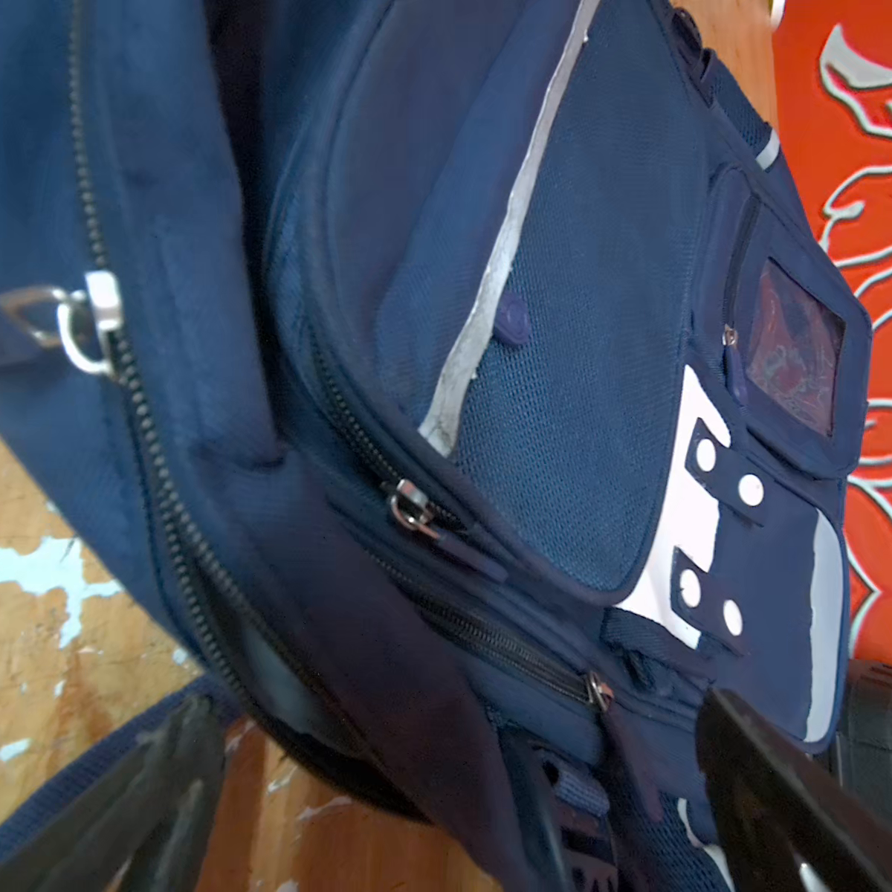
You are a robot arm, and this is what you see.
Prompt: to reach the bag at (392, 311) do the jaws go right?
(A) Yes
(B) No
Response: B

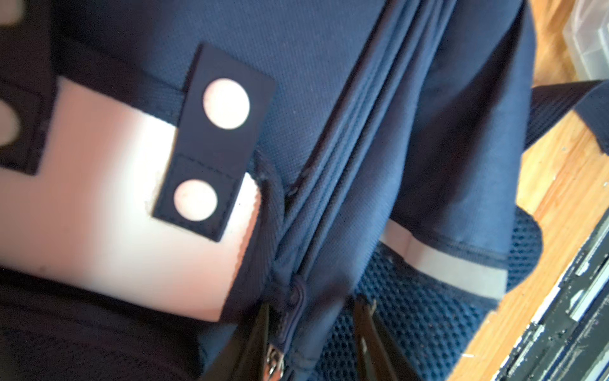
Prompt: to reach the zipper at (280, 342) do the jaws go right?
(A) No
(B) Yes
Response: A

